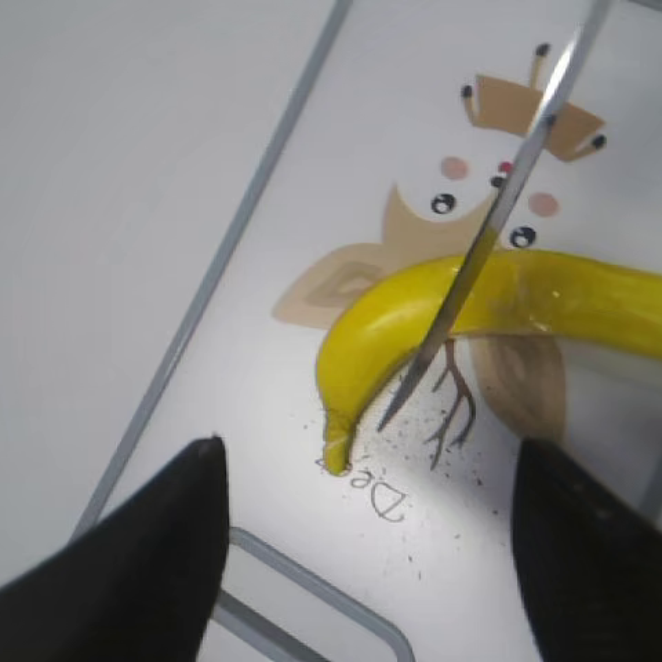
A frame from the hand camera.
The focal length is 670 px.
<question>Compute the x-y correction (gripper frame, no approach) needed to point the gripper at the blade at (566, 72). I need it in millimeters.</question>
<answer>89 millimeters to the right / 66 millimeters up</answer>
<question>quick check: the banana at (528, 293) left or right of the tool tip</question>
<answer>Right</answer>
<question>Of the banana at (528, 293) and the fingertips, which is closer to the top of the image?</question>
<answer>The banana at (528, 293)</answer>
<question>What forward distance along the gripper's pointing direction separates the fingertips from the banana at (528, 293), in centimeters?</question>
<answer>15.1 centimeters</answer>
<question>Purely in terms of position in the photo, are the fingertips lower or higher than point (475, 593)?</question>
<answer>Higher</answer>
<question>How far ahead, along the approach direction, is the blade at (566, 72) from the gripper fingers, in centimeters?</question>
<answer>21.8 centimeters</answer>
